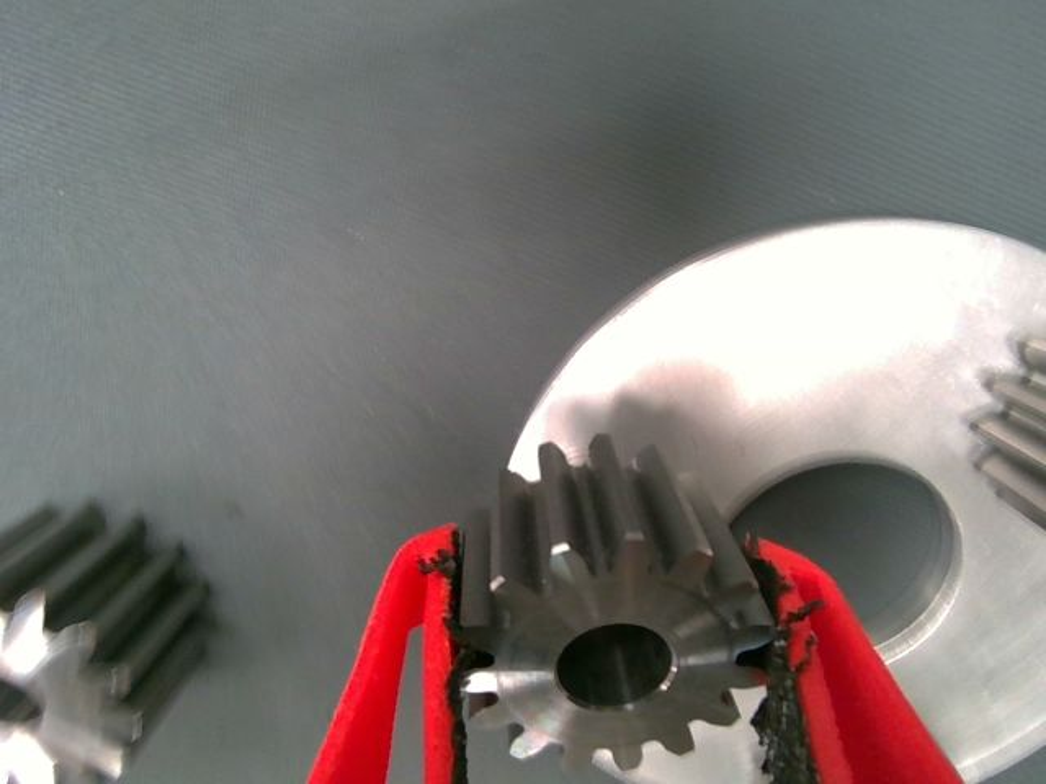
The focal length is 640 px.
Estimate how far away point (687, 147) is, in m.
0.11
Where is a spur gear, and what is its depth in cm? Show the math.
Position in the image: (612, 603)
Opposite edges: (462, 597), (767, 607)
Span in the image = √((767 - 462)² + (607 - 597)²) = 305 px
Real span ≈ 3.8 cm
Distance = focal length × real span / span in the image = 640 × 3.8 / 305 = 8.0 cm
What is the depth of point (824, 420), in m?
0.12
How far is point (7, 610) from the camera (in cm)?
11.0
